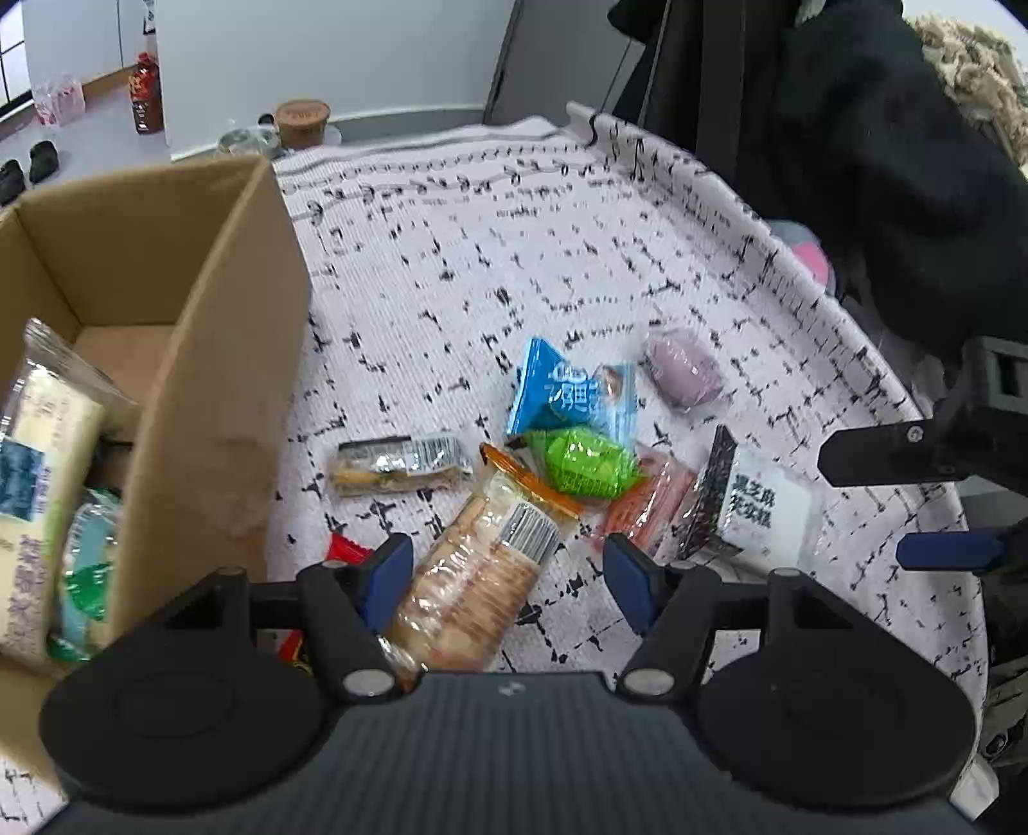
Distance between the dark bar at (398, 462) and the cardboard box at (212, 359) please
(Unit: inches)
3.3in.
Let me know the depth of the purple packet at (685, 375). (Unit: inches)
8.9in.
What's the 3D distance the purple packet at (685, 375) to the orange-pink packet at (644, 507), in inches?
2.9in.
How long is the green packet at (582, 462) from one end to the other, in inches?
2.0in.
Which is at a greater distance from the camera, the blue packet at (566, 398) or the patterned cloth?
The patterned cloth.
